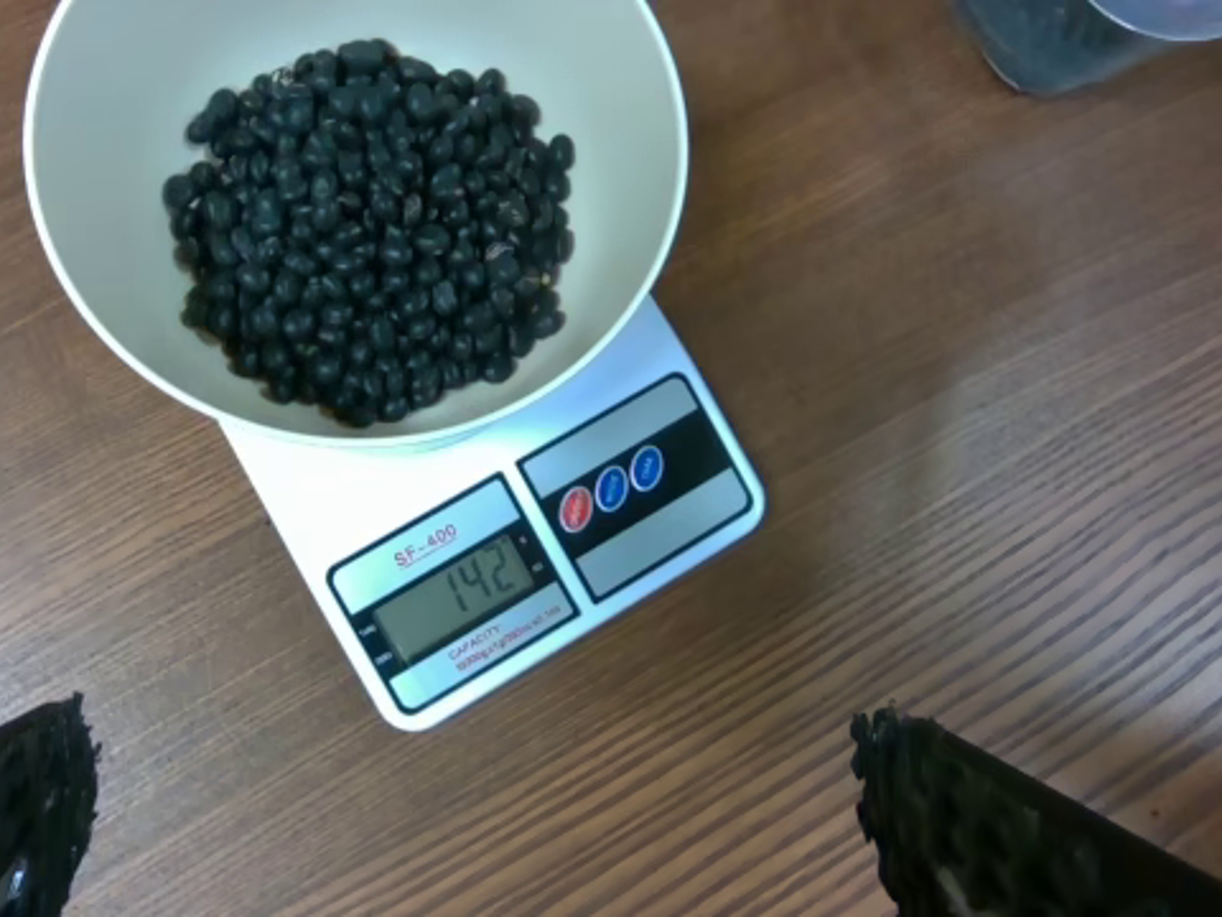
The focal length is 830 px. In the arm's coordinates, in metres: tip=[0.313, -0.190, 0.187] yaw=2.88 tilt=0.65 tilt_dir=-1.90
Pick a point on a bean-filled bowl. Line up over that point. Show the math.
Bean-filled bowl: at (360, 187)
Going straight down, the gripper lands at: (463, 664)
Gap right in the picture ≈ -0.035 m
Gap up in the picture ≈ 0.147 m
Picture right, in the arm's axes = (cos(yaw), sin(yaw)) = (cos(2.88), sin(2.88)) = (-0.966, 0.259)
Picture up, in the arm's axes = (-sin(yaw), cos(yaw)) = (-0.259, -0.966)
Move = gap right * picture right + gap up * picture up = -0.035 * (-0.966, 0.259) + 0.147 * (-0.259, -0.966) = (-0.004, -0.151) m
Goal = tip + move = (0.313, -0.190) + (-0.004, -0.151) = (0.309, -0.341) m
Length of the move = sqrt((-0.004)^2 + (-0.151)^2) = 0.151 m
Lined up already (within 0.02 m)? 0.151 >= 0.02, so no
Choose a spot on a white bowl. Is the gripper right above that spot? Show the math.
White bowl: at (141, 54)
Going straight down, the gripper lands at: (463, 664)
Gap right in the picture ≈ -0.097 m
Gap up in the picture ≈ 0.173 m
Picture right, in the arm's axes = (cos(yaw), sin(yaw)) = (cos(2.88), sin(2.88)) = (-0.966, 0.259)
Picture up, in the arm's axes = (-sin(yaw), cos(yaw)) = (-0.259, -0.966)
Move = gap right * picture right + gap up * picture up = -0.097 * (-0.966, 0.259) + 0.173 * (-0.259, -0.966) = (0.049, -0.192) m
Goal = tip + move = (0.313, -0.190) + (0.049, -0.192) = (0.362, -0.382) m
Length of the move = sqrt(0.049^2 + (-0.192)^2) = 0.198 m
Lined up (within 0.02 m)? 0.198 >= 0.02, so no
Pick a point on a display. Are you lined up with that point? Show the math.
Display: at (446, 602)
Going straight down, the gripper lands at: (463, 664)
Gap right in the picture ≈ -0.005 m
Gap up in the picture ≈ 0.020 m
Picture right, in the arm's axes = (cos(yaw), sin(yaw)) = (cos(2.88), sin(2.88)) = (-0.966, 0.259)
Picture up, in the arm's axes = (-sin(yaw), cos(yaw)) = (-0.259, -0.966)
Move = gap right * picture right + gap up * picture up = -0.005 * (-0.966, 0.259) + 0.020 * (-0.259, -0.966) = (0.000, -0.021) m
Goal = tip + move = (0.313, -0.190) + (0.000, -0.021) = (0.313, -0.211) m
Length of the move = sqrt(0.000^2 + (-0.021)^2) = 0.021 m
Lined up (within 0.02 m)? 0.021 >= 0.02, so no
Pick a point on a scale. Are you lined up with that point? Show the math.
Scale: at (479, 546)
Going straight down, the gripper lands at: (463, 664)
Gap right in the picture ≈ 0.005 m
Gap up in the picture ≈ 0.039 m
Picture right, in the arm's axes = (cos(yaw), sin(yaw)) = (cos(2.88), sin(2.88)) = (-0.966, 0.259)
Picture up, in the arm's axes = (-sin(yaw), cos(yaw)) = (-0.259, -0.966)
Move = gap right * picture right + gap up * picture up = 0.005 * (-0.966, 0.259) + 0.039 * (-0.259, -0.966) = (-0.015, -0.036) m
Goal = tip + move = (0.313, -0.190) + (-0.015, -0.036) = (0.298, -0.226) m
Length of the move = sqrt((-0.015)^2 + (-0.036)^2) = 0.039 m
Lined up (within 0.02 m)? 0.039 >= 0.02, so no
